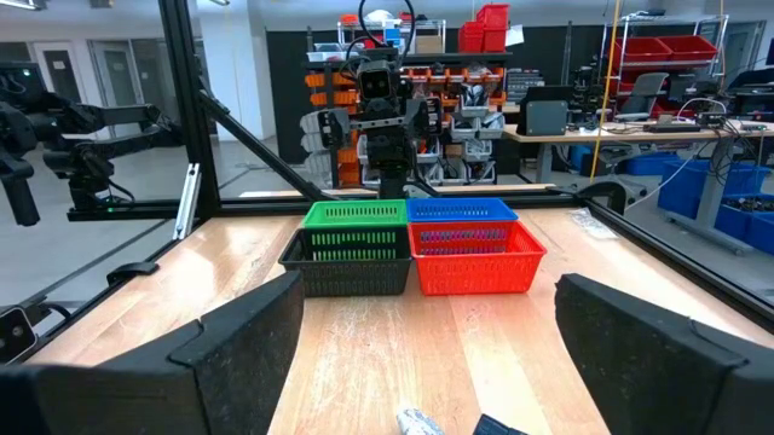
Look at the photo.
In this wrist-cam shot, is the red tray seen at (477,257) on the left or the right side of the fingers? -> right
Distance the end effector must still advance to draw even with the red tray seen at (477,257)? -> approximately 29.2 centimetres
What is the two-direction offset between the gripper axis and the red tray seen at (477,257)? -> 8.4 centimetres to the right, 13.3 centimetres down
